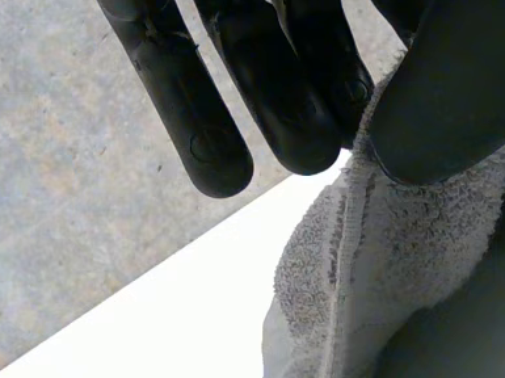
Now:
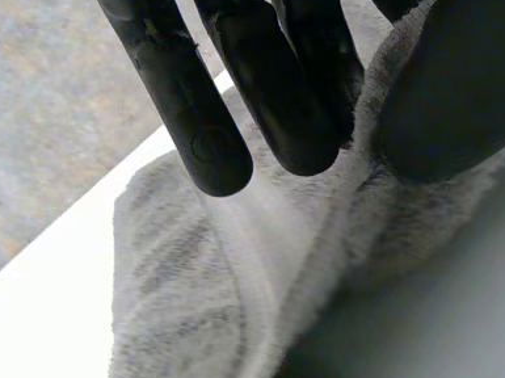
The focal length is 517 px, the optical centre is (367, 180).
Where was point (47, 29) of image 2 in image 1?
[85, 154]
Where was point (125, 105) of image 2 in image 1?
[142, 231]
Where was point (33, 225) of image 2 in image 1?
[27, 339]
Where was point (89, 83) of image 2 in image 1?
[113, 207]
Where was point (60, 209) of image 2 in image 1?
[58, 326]
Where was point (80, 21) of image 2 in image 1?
[117, 150]
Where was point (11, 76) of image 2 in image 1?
[41, 194]
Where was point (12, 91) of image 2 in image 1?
[39, 207]
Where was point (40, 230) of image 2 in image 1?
[32, 345]
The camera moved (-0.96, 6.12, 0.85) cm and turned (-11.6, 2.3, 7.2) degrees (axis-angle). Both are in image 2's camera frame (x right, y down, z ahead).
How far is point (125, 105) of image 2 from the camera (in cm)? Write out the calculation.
Match in image 1: (142, 231)
Lens distortion: small
With the camera's turn undone = (142, 231) rotated by (11.6, -2.3, -7.2) degrees = (120, 156)
Disparity in y = 156 - 105 = 51 px
Pixels from centre = 156 - 180 = -24 px
Depth = (focal length * move down - pixels from centre * move ahead) / disparity = (517 * 6.12 - (-24) * 0.85) / 51 = (3164.04 - (-20.4)) / 51 = 3184.44 / 51 = 62.4 cm
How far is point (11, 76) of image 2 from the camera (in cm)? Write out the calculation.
Match in image 1: (41, 194)
Lens distortion: small
With the camera's turn undone = (41, 194) rotated by (11.6, -2.3, -7.2) degrees = (7, 132)
Disparity in y = 132 - 76 = 56 px
Pixels from centre = 132 - 180 = -48 px
Depth = (focal length * move down - pixels from centre * move ahead) / disparity = (517 * 6.12 - (-48) * 0.85) / 56 = (3164.04 - (-40.8)) / 56 = 3204.84 / 56 = 57.2 cm
